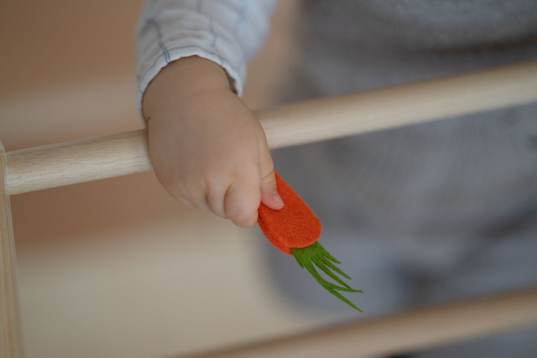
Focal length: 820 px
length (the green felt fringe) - 4 centimetres.
